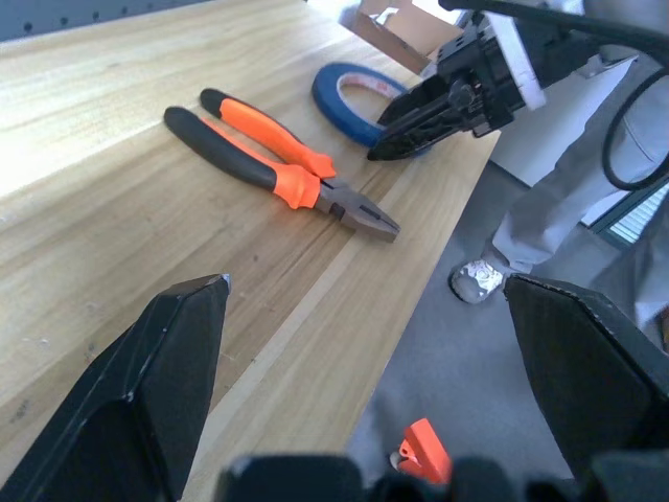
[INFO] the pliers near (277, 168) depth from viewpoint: 9.4 inches
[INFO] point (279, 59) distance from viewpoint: 14.1 inches
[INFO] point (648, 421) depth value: 2.4 inches
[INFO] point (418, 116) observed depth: 11.3 inches
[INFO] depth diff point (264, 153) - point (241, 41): -3.3 inches
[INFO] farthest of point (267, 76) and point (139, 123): Point (267, 76)
